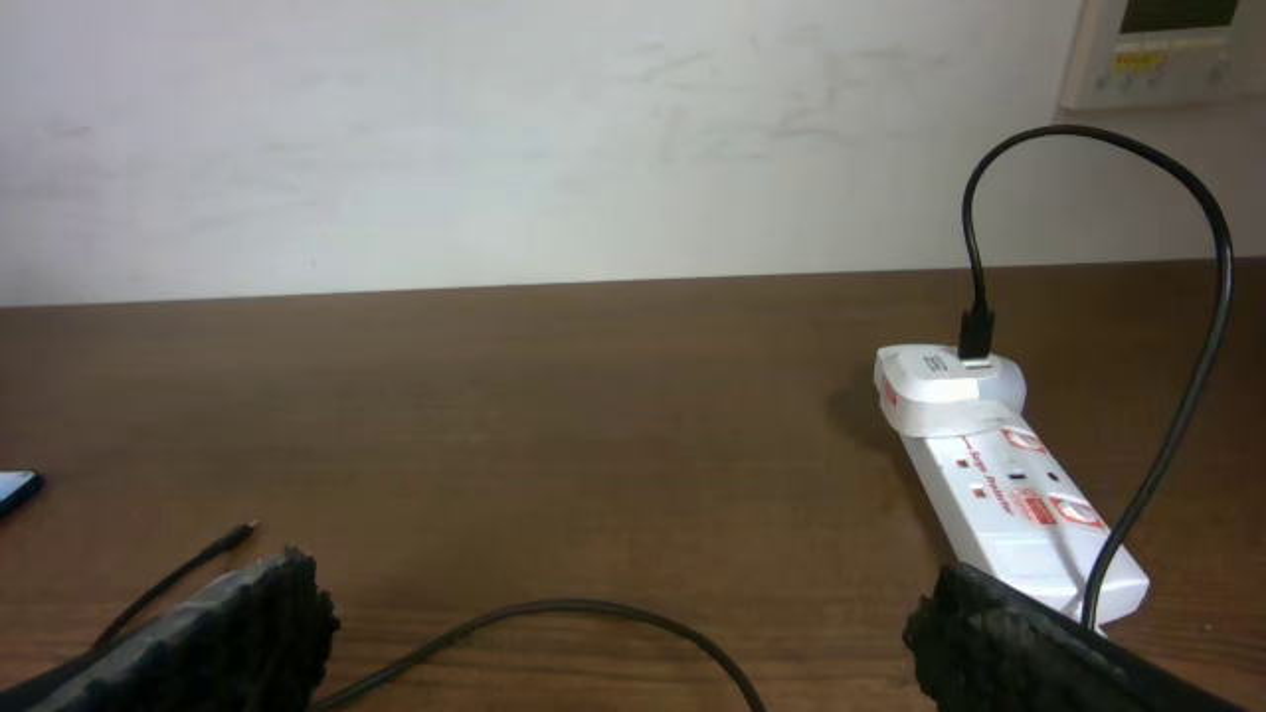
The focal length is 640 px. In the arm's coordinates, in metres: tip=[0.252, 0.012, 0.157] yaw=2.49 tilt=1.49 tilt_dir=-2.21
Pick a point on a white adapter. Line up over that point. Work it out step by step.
White adapter: at (950, 376)
Where the gripper would land: below the image
Error right in the image ≈ 0.162 m
Error up in the image ≈ 0.231 m
Image right, in the arm's axes = (cos(yaw), sin(yaw)) = (cos(2.49), sin(2.49)) = (-0.795, 0.606)
Image up, in the arm's axes = (-sin(yaw), cos(yaw)) = (-0.606, -0.795)
Move = error right · image right + error up · image up = 0.162 · (-0.795, 0.606) + 0.231 · (-0.606, -0.795) = (-0.269, -0.085) m
New position = tip + move = (0.252, 0.012) + (-0.269, -0.085) = (-0.017, -0.073) m
Length of the move = √((-0.269)² + (-0.085)²) = 0.282 m
Lined up already (within 0.02 m)? 0.282 ≥ 0.02, so no
